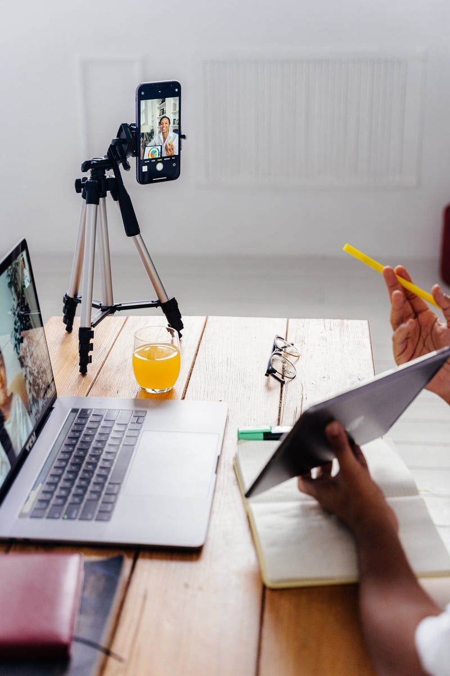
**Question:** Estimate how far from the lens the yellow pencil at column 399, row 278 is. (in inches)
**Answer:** 53.1

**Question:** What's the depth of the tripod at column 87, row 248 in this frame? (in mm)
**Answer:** 1645

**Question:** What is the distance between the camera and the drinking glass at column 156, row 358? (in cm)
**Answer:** 139.6

